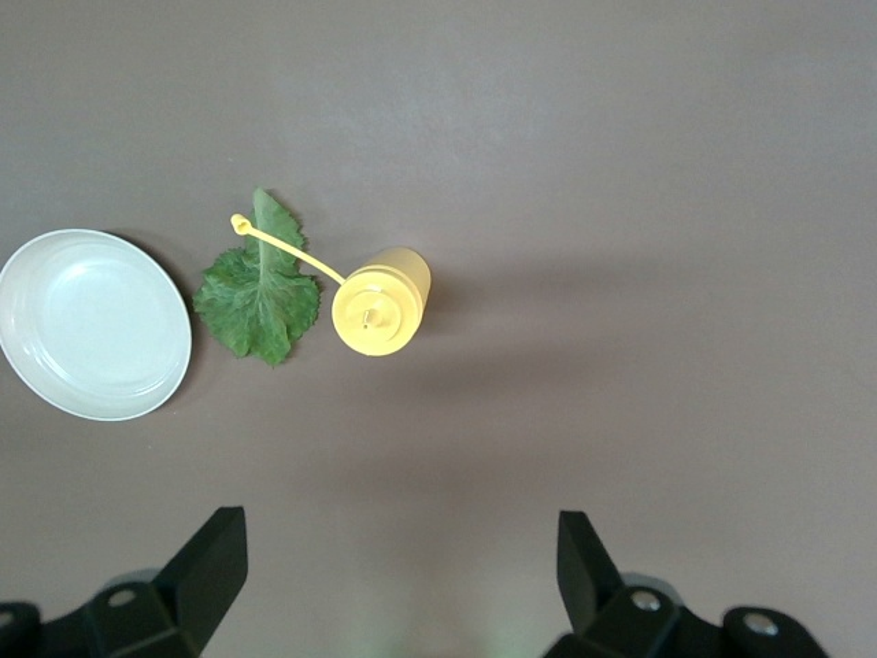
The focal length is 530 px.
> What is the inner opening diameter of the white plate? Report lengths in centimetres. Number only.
18.8
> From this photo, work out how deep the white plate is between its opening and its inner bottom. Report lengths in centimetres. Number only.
1.5
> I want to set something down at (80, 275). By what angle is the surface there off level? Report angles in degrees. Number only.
3
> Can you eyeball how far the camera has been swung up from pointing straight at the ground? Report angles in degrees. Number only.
14
